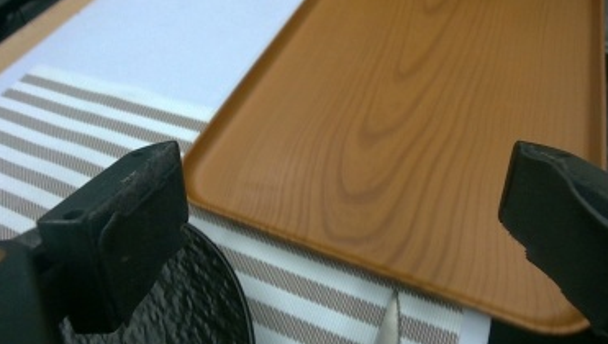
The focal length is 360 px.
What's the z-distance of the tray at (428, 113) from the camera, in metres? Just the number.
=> 0.27
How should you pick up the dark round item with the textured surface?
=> Grip it gently by its rim and keep it level as you lift it.
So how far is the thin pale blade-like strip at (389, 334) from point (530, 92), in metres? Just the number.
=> 0.21
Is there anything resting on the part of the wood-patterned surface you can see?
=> No, the part of it in view is empty.
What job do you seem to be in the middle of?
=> It looks like I'm setting or clearing a table, with my open gripper over the tableware.
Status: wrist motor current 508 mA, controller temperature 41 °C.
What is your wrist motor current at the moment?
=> 508 mA
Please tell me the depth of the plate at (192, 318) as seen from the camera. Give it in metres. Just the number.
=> 0.20
